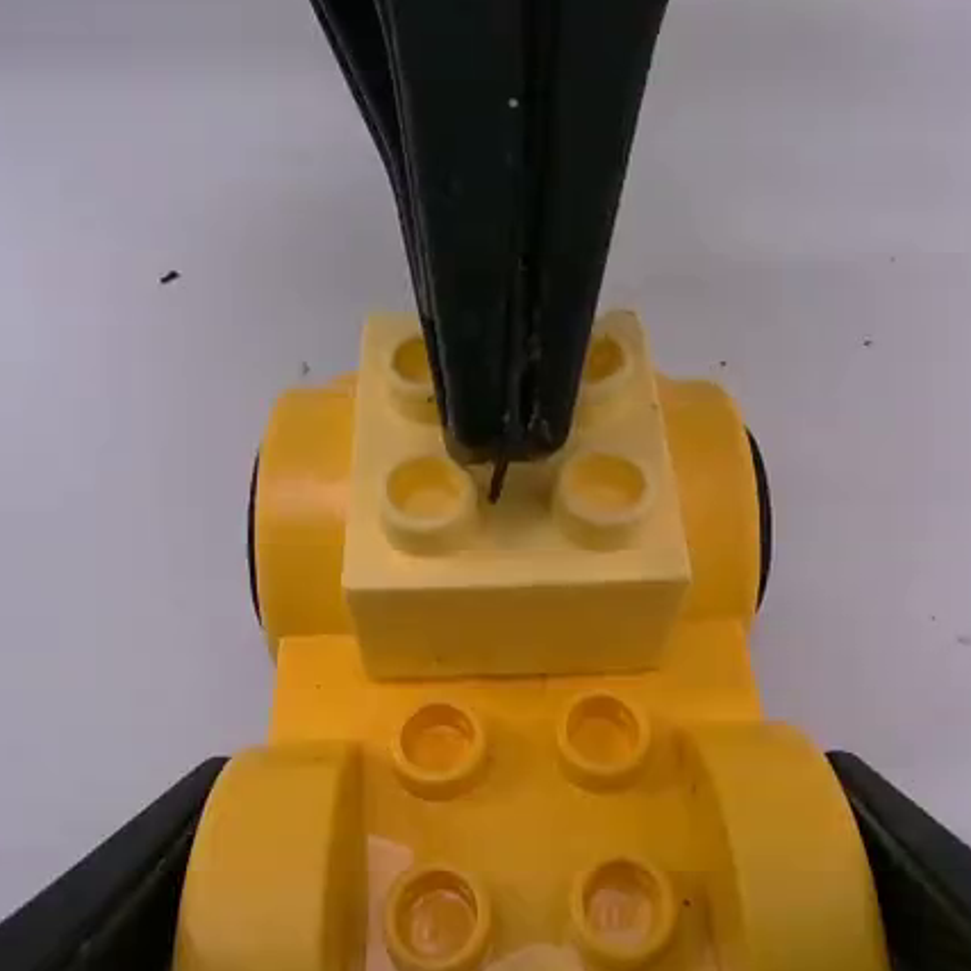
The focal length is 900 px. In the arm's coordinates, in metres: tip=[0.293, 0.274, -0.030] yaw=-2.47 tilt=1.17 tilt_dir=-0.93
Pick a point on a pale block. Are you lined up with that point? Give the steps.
Pale block: pixel (515, 637)
Where the gripper would land if lowered vertically: (541, 808)
Error right in the image ≈ -0.003 m
Error up in the image ≈ 0.010 m
Image right, in the arm's axes = (cos(yaw), sin(yaw)) = (cos(-2.47), sin(-2.47)) = (-0.783, -0.622)
Image up, in the arm's axes = (-sin(yaw), cos(yaw)) = (0.622, -0.783)
Move = error right × image right + error up × image up = -0.003 × (-0.783, -0.622) + 0.010 × (0.622, -0.783) = (0.009, -0.006) m
New position = tip + move = (0.293, 0.274) + (0.009, -0.006) = (0.302, 0.268) m
Length of the move = √(0.009² + (-0.006)²) = 0.011 m
Lined up (within 0.02 m)? 0.011 < 0.02, so yes
